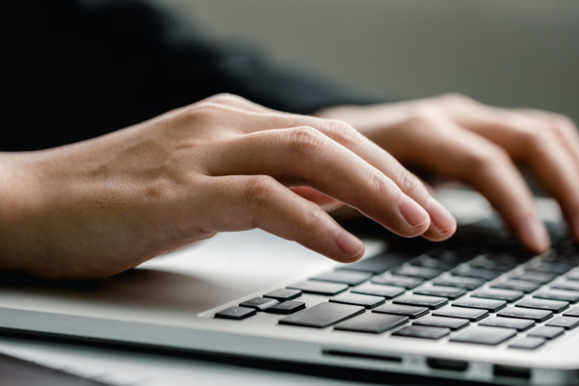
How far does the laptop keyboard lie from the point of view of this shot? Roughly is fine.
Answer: 20 inches
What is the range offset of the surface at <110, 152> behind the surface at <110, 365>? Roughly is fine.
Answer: 3 inches
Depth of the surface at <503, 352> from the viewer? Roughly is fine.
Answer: 17 inches
